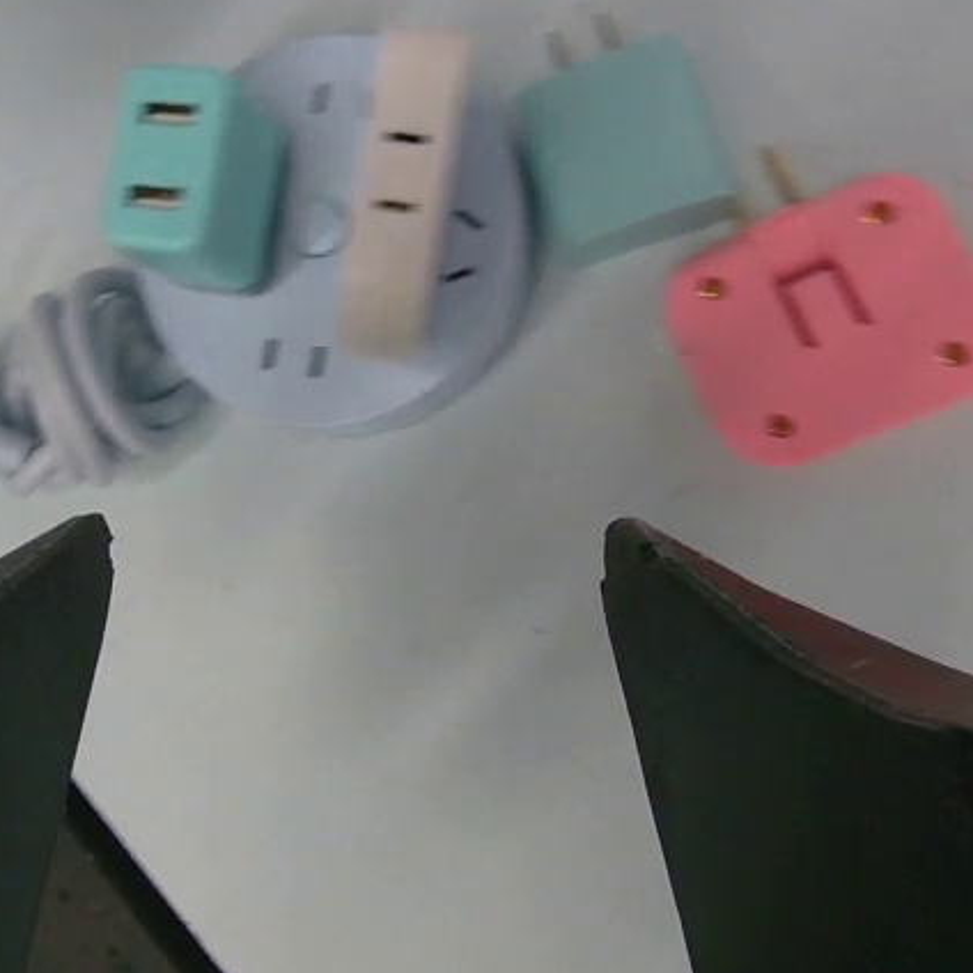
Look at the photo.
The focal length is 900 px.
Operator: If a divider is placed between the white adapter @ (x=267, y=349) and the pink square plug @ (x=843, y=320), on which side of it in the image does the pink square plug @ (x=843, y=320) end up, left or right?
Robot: right
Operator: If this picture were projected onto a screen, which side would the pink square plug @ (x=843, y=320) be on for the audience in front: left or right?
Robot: right
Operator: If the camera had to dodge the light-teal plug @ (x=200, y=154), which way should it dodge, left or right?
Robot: right
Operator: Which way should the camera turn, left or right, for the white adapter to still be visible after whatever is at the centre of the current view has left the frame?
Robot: left
